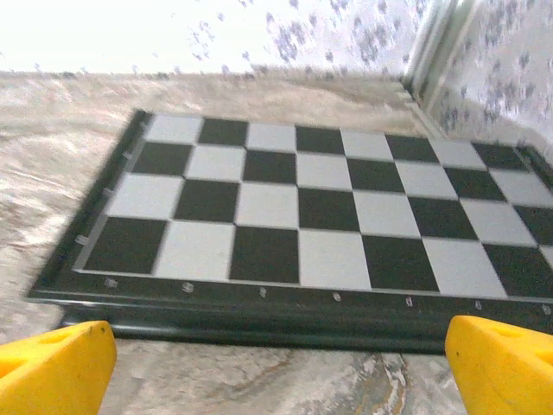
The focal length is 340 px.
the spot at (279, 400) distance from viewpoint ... 18.1 centimetres.
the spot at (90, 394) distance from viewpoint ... 8.4 centimetres.
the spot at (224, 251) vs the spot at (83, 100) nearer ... The spot at (224, 251).
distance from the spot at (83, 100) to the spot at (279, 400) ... 36.1 centimetres.
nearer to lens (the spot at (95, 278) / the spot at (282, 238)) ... The spot at (95, 278).
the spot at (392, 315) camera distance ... 18.1 centimetres.
